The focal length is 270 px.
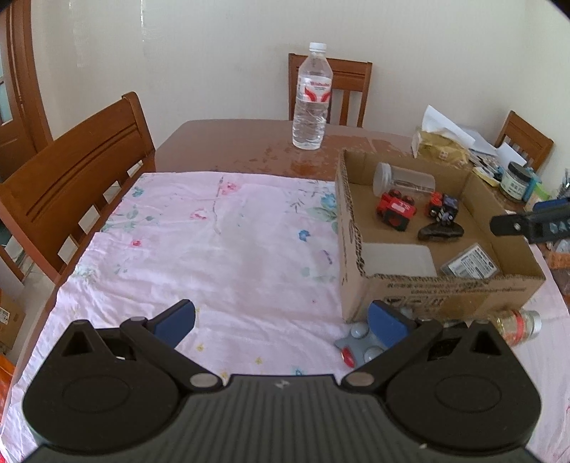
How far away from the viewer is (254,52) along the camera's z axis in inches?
39.49

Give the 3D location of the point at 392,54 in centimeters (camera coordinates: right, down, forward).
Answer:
(52.4, -88.1, 95.6)

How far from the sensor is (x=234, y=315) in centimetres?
24.9

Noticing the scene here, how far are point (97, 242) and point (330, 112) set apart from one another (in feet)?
3.781

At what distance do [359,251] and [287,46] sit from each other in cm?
117.6

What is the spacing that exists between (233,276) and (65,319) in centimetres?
21.3

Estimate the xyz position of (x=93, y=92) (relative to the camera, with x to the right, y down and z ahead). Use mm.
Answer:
(-1097, -855, 1065)

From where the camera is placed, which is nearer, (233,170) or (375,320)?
(375,320)

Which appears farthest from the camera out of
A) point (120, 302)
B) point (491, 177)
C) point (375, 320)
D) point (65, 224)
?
point (491, 177)

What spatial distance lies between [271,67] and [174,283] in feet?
3.807

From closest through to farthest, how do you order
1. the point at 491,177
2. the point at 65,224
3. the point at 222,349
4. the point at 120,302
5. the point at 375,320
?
1. the point at 375,320
2. the point at 222,349
3. the point at 120,302
4. the point at 65,224
5. the point at 491,177

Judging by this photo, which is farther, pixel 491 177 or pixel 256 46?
pixel 256 46

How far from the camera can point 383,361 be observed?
6.7 centimetres

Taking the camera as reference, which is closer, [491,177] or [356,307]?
[356,307]

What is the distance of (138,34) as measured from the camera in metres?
0.880

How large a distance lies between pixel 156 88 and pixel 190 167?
1.035 metres

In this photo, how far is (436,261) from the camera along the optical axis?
290 millimetres

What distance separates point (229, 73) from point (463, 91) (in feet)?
4.030

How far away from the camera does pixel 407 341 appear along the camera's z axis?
0.251 feet

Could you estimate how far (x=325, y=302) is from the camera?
0.268 meters

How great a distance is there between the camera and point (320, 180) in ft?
1.435

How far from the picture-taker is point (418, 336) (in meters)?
0.079

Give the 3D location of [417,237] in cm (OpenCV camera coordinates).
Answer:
(17.5, -0.3, 31.3)
